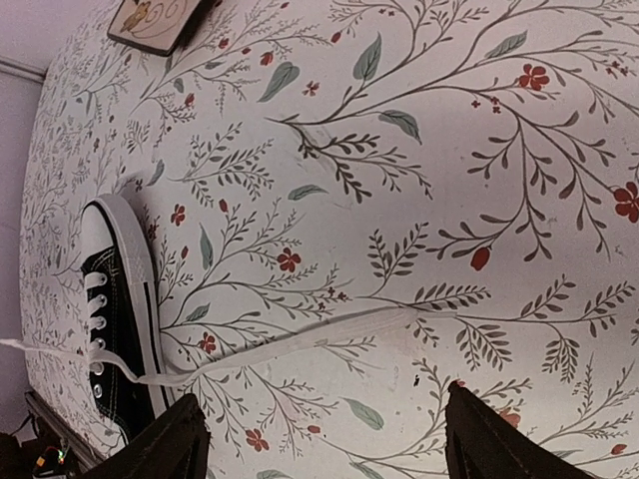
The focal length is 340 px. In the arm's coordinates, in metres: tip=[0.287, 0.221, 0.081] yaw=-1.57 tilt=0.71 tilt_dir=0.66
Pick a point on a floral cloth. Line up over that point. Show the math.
Floral cloth: at (324, 160)
Where the gripper would land: (395, 355)
Error right in the picture ≈ -0.035 m
Error up in the picture ≈ 0.103 m
Picture right, in the arm's axes = (cos(yaw), sin(yaw)) = (cos(-1.57), sin(-1.57)) = (0.001, -1.000)
Picture up, in the arm's axes = (-sin(yaw), cos(yaw)) = (1.000, 0.001)
Move = error right × picture right + error up × picture up = -0.035 × (0.001, -1.000) + 0.103 × (1.000, 0.001) = (0.103, 0.035) m
New position = tip + move = (0.287, 0.221) + (0.103, 0.035) = (0.390, 0.256) m
Distance to move = √(0.103² + 0.035²) = 0.109 m
Lined up before the move (within 0.02 m)? 0.109 ≥ 0.02, so no
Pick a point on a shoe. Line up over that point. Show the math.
Shoe: at (116, 264)
Where the gripper would land: (395, 355)
Error right in the picture ≈ -0.192 m
Error up in the picture ≈ 0.049 m
Picture right, in the arm's axes = (cos(yaw), sin(yaw)) = (cos(-1.57), sin(-1.57)) = (0.001, -1.000)
Picture up, in the arm's axes = (-sin(yaw), cos(yaw)) = (1.000, 0.001)
Move = error right × picture right + error up × picture up = -0.192 × (0.001, -1.000) + 0.049 × (1.000, 0.001) = (0.049, 0.192) m
New position = tip + move = (0.287, 0.221) + (0.049, 0.192) = (0.336, 0.413) m
Distance to move = √(0.049² + 0.192²) = 0.198 m
Lined up before the move (within 0.02 m)? 0.198 ≥ 0.02, so no
